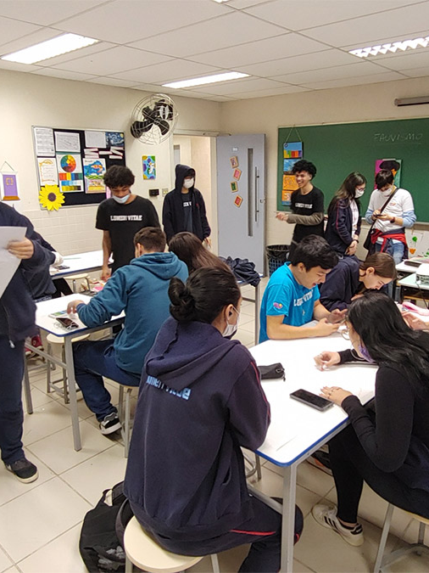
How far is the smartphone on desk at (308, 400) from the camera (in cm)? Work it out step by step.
Edge pixels: (293, 391), (329, 407)
Actual span ≈ 15.5 cm
Span in the image = √((329 − 293)² + (407 − 391)²) = 39 px
Focal length ≈ 450 px
Depth = focal length × actual span / span in the image = 450 × 15.5 / 39 = 178.8 cm
